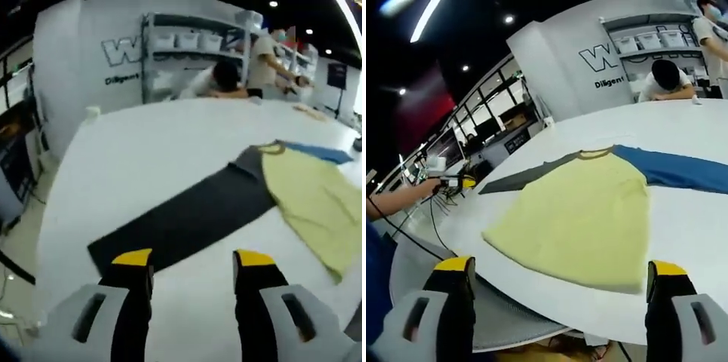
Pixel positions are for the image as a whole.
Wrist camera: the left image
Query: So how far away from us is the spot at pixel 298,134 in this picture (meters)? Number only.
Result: 0.448
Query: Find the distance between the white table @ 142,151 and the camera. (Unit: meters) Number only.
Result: 0.403
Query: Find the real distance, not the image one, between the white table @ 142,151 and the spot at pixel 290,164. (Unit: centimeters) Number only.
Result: 37.0
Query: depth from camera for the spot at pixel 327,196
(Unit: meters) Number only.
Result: 0.232
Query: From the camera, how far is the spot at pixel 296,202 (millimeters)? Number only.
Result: 237
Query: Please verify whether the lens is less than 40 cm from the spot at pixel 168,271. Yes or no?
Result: Yes
